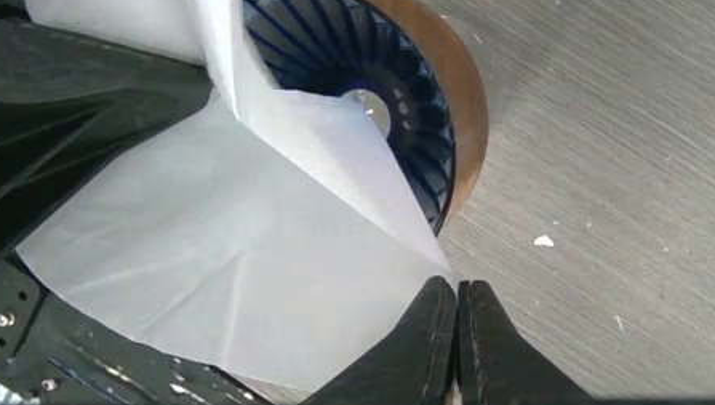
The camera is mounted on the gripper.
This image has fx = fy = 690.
Measured in 3D, the distance from the surface at (483, 175) to the blue ribbed dripper at (359, 55) is 19.7 centimeters.
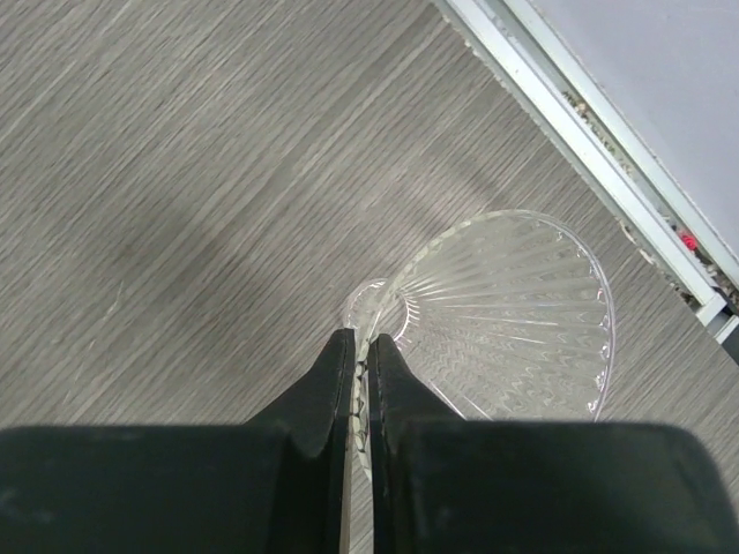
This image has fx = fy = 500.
Measured in 3D, the distance from the surface at (256, 174) to the surface at (191, 392) is 9.6 centimeters.
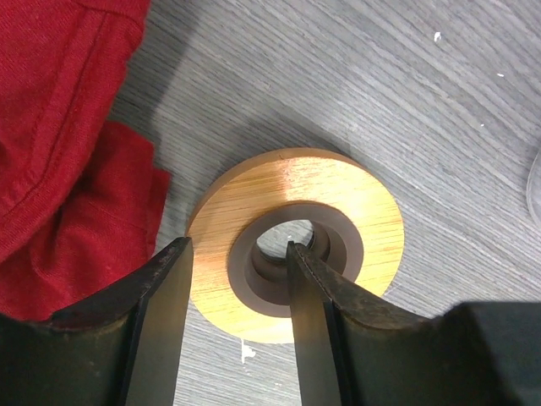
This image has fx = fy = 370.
Measured in 3D, the distance from the surface at (150, 173) to the surface at (481, 178) is 16.0 centimeters.
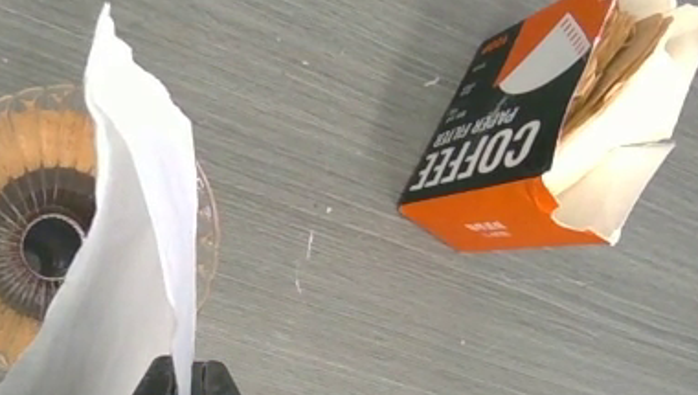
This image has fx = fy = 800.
Measured in 3D, the distance from the orange cardboard filter box at (518, 144) to the dripper at (0, 225) is 26.5 centimeters.
